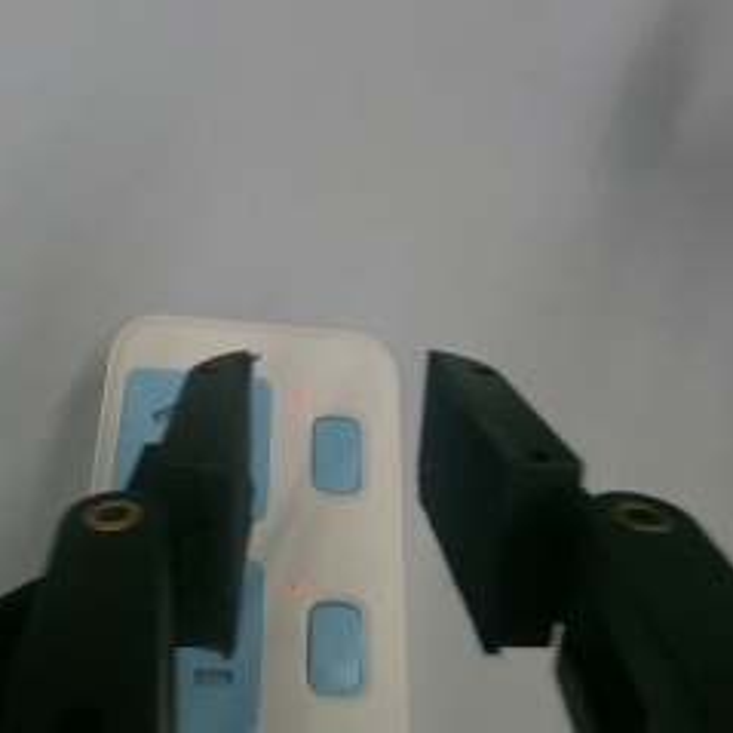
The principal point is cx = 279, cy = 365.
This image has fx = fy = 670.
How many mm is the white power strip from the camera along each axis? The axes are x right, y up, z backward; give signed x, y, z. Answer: 7, -66, -140
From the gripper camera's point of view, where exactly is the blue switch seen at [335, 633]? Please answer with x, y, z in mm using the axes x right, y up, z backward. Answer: 12, -58, -143
